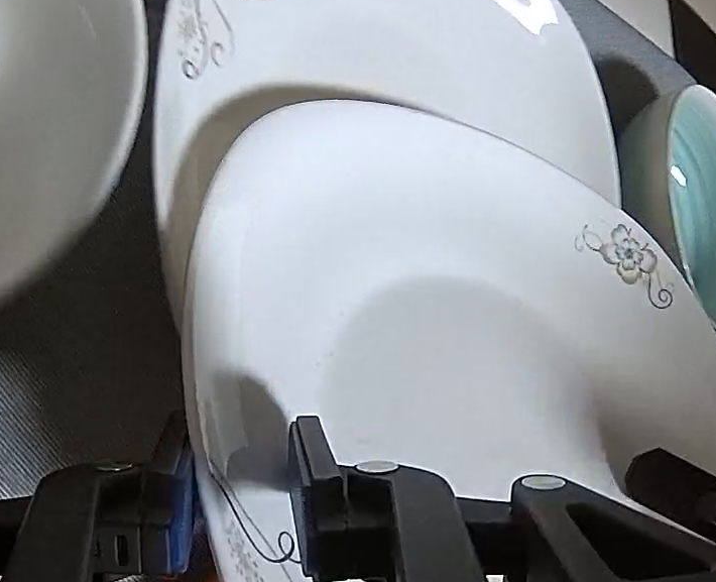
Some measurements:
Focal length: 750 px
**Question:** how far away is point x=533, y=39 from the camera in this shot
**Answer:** 28.8 centimetres

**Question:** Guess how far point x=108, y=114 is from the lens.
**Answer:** 13.9 centimetres

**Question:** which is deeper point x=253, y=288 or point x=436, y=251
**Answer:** Point x=436, y=251

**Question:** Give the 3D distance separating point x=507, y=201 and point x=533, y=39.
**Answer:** 9.8 centimetres

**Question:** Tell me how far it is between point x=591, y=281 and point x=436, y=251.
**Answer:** 5.7 centimetres

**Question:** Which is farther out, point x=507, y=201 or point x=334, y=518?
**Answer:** Point x=507, y=201

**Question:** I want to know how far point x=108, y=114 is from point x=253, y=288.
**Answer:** 5.4 centimetres

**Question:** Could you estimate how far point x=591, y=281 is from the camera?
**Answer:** 23.9 centimetres

